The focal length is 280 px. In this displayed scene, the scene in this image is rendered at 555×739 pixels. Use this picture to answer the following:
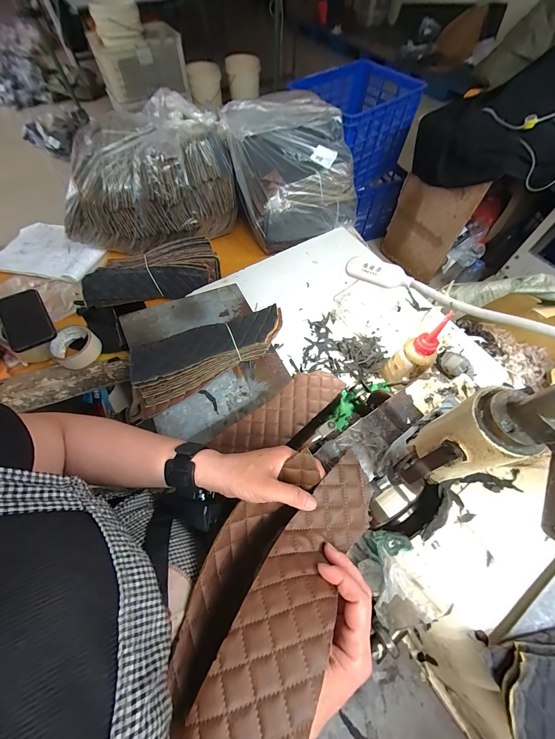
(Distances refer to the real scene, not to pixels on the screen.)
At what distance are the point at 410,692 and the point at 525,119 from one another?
6.003 feet

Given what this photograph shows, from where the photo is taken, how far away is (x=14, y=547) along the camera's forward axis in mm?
172

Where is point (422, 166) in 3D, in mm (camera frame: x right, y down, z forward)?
(668, -939, 1313)

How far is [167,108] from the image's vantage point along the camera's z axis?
634 mm

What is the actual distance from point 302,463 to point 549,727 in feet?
0.837

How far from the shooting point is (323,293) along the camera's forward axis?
0.635 meters

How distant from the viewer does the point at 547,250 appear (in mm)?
1503

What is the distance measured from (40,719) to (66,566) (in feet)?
0.212

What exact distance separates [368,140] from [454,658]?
1738mm

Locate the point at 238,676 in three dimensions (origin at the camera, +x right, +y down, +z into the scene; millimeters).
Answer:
(-29, 229, 212)

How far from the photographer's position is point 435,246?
1.482 m

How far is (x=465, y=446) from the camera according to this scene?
200 millimetres

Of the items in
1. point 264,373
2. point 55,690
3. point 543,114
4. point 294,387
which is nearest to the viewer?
point 55,690

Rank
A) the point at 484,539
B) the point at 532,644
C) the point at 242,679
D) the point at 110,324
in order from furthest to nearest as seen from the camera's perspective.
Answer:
the point at 110,324 > the point at 484,539 > the point at 532,644 > the point at 242,679

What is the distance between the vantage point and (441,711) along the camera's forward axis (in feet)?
1.077

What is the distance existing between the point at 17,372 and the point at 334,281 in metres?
0.703

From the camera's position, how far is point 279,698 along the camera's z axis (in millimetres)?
204

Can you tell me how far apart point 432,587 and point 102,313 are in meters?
0.754

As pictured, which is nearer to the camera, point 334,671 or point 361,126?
point 334,671

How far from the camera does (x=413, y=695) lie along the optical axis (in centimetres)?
33.5

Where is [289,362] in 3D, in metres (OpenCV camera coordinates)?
(0.023, -0.013, 0.553)

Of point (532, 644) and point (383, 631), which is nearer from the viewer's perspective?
point (532, 644)

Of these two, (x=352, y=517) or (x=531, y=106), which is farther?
(x=531, y=106)
